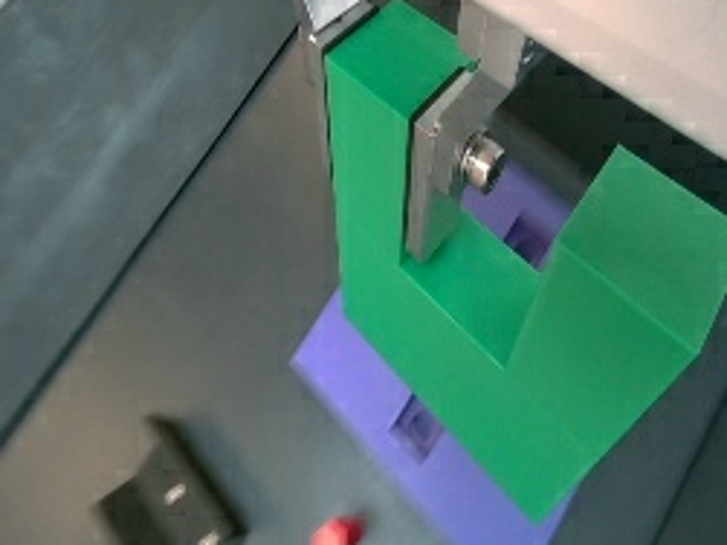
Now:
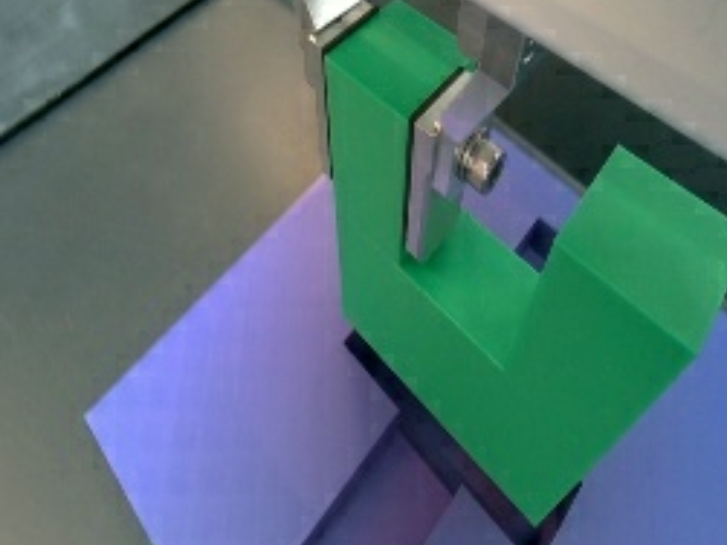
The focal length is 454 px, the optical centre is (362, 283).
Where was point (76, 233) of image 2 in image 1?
[243, 245]
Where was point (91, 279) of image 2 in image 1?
[259, 274]
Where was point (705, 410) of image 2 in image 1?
hidden
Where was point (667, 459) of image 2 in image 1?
hidden
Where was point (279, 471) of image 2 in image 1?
[390, 372]
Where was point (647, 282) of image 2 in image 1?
moved
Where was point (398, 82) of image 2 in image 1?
moved
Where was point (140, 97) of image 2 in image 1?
[259, 139]
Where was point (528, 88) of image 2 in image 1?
[523, 87]
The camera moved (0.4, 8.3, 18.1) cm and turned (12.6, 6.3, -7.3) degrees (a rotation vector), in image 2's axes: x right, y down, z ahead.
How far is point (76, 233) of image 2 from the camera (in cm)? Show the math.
In image 1: (243, 245)
Lens distortion: small, but non-square pixels can throw off triangulation
Depth ≈ 30.4 cm
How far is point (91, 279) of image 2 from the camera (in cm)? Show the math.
In image 1: (259, 274)
Lens distortion: small
Corrected for the turn = (259, 274) rotated by (-12.6, -6.3, 7.3) degrees = (198, 359)
Shift in x = 198 - 91 = 107 px
Pixels from centre = 198 - 362 = -164 px
Depth = (focal length · move right - pixels from centre · move ahead) / shift = (454 · 0.4 - (-164) · 18.1) / 107 = (181.6 - (-2968.4)) / 107 = 3150 / 107 = 29.4 cm
